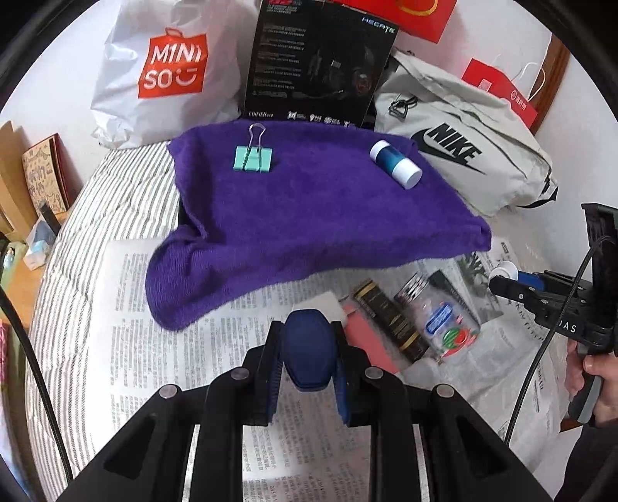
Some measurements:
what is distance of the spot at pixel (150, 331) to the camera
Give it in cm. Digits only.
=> 14.0
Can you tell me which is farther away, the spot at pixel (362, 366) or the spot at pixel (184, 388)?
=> spot at pixel (184, 388)
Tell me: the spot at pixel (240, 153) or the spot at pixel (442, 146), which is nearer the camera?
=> spot at pixel (240, 153)
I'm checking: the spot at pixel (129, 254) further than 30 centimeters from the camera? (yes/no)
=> No
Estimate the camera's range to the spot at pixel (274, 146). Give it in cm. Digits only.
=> 28.0
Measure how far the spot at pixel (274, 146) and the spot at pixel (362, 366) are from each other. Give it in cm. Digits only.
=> 28.6
